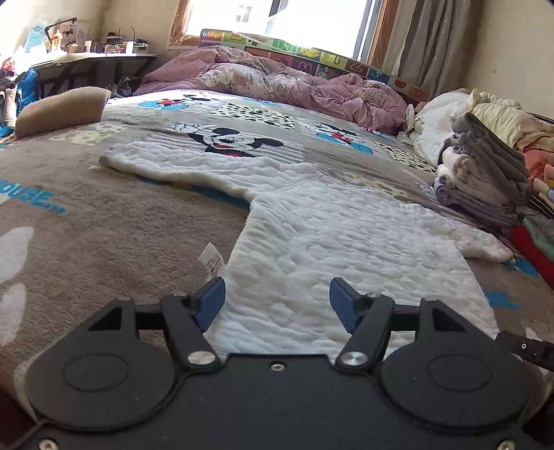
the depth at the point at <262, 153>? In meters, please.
The estimated depth of the point at <262, 153> from the camera is 0.451 m.
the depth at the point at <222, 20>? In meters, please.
The estimated depth of the point at <222, 20> from the camera is 1.379 m.
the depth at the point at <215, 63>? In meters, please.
The estimated depth of the point at <215, 63> from the camera is 1.313 m.
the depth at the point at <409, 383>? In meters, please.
The estimated depth of the point at <409, 383> from the camera is 0.047 m.
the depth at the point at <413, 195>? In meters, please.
The estimated depth of the point at <413, 195> from the camera is 0.494 m.
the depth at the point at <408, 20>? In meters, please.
The estimated depth of the point at <408, 20> from the camera is 1.215 m.
